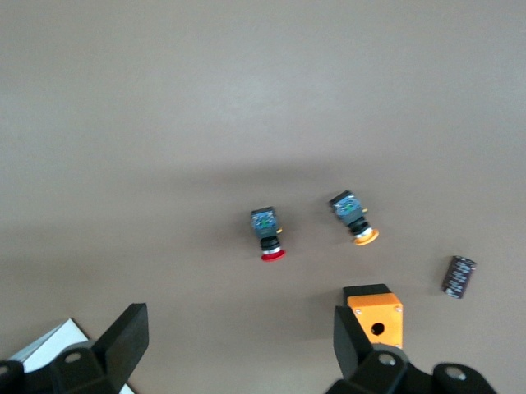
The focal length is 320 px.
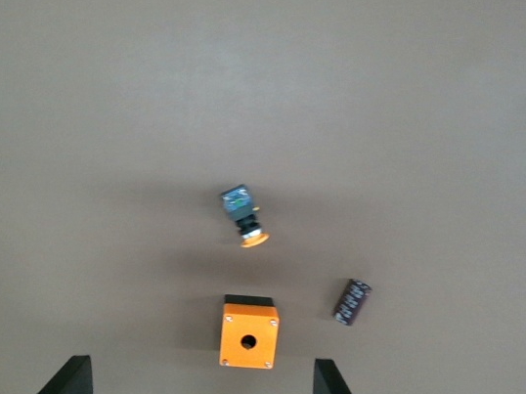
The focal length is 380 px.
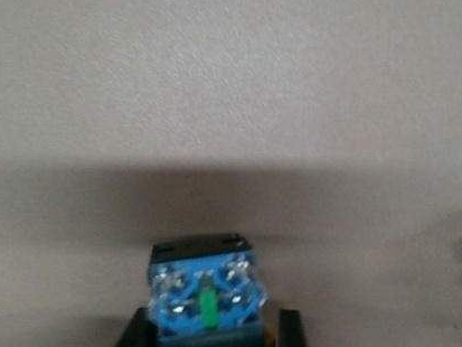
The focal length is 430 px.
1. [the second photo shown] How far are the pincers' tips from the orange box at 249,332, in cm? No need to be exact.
Distance is 35 cm.
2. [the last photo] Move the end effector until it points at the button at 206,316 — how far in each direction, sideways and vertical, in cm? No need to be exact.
About 0 cm left and 2 cm up.
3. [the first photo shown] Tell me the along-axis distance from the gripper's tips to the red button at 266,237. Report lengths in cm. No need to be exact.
Something like 31 cm.
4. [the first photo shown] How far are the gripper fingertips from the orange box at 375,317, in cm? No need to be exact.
About 37 cm.
